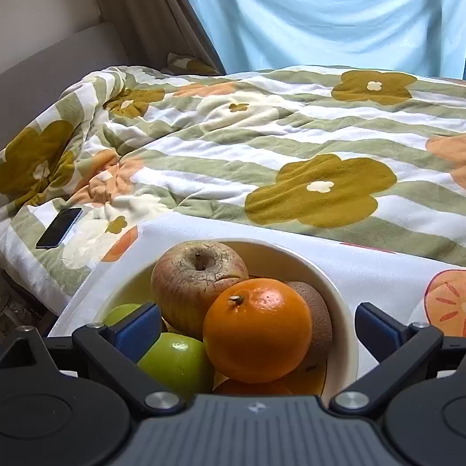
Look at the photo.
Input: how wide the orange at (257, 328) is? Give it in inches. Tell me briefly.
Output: The orange at (257, 328) measures 2.3in across.
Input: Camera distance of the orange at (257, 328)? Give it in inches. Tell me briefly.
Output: The camera is separated from the orange at (257, 328) by 6.2in.
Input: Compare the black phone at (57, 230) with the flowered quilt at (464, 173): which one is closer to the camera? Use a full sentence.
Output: In the comparison between the black phone at (57, 230) and the flowered quilt at (464, 173), the closer to the camera is the flowered quilt.
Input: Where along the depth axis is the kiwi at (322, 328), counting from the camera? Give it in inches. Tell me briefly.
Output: The kiwi at (322, 328) sits 7.8in from the camera.
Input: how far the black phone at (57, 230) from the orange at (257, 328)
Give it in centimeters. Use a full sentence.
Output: The real-world distance between the black phone at (57, 230) and the orange at (257, 328) is approximately 73.8cm.
